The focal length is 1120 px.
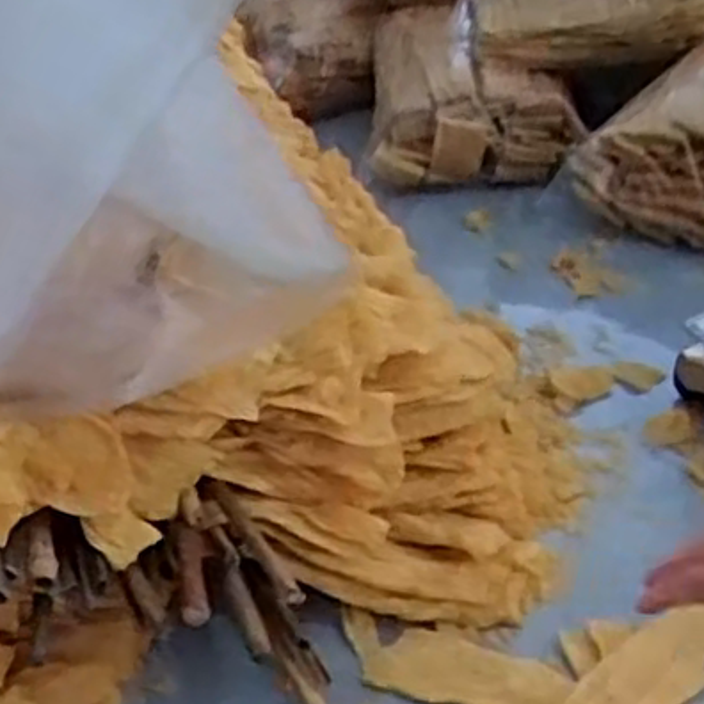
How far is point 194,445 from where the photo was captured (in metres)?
0.951

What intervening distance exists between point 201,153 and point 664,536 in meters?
0.675

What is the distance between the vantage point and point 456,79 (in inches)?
65.64

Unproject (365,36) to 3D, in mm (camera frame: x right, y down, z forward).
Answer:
(23, -552, 1934)

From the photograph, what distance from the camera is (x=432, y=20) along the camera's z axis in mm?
1880

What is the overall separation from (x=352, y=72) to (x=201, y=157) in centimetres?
130.1

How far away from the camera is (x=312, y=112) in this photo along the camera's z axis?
6.598 ft

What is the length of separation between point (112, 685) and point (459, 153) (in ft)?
3.266

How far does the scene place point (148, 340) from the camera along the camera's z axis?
0.774 meters

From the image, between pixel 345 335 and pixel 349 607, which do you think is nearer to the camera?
pixel 345 335

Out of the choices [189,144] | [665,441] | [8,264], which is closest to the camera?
[8,264]

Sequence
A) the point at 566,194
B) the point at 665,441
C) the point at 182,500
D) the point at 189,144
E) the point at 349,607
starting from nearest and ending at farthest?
the point at 189,144 → the point at 182,500 → the point at 349,607 → the point at 665,441 → the point at 566,194

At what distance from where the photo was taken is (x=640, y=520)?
3.844ft

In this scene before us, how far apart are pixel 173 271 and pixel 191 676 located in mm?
475

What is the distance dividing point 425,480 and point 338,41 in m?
1.033

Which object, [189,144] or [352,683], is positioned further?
[352,683]

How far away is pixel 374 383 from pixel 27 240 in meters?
0.453

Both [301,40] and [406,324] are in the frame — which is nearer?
[406,324]

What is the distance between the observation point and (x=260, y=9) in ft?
6.397

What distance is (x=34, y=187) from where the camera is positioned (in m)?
0.675

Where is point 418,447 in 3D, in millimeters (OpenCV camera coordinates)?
(66, 93, 1100)

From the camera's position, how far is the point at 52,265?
26.73 inches

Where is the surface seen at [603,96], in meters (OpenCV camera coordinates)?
(0.375, -0.381, 1.650)
